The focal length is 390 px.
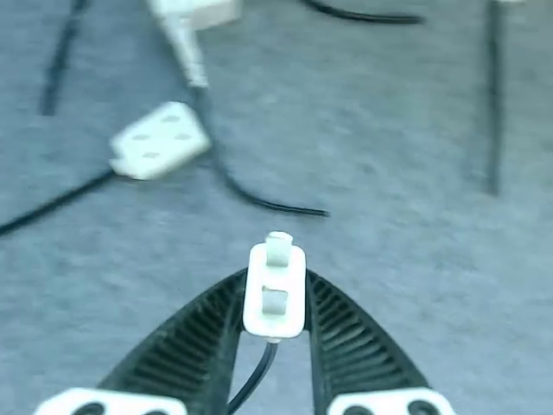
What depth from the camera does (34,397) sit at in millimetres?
242

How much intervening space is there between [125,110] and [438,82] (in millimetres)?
211

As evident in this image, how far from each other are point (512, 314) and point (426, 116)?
0.149 meters

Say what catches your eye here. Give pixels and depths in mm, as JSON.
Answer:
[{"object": "white plastic outlet block", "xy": [159, 139], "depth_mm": 232}, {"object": "small white two-prong plug", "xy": [274, 298], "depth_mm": 110}]

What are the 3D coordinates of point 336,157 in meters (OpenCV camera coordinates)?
(0.033, -0.034, 0.262)

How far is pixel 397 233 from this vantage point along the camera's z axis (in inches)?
10.37

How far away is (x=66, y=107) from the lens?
0.811ft

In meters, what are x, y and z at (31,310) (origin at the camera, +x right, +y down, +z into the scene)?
(-0.159, 0.064, 0.243)

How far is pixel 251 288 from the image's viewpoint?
0.115 metres

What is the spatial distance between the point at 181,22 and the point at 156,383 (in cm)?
21.3

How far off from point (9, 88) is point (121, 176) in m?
0.089

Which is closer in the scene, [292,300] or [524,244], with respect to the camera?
[292,300]

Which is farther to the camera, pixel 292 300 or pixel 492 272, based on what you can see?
pixel 492 272

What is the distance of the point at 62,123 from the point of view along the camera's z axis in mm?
247

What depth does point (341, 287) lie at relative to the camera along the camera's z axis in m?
0.259

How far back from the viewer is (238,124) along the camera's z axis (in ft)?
0.842

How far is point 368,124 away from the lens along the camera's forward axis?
26.5cm
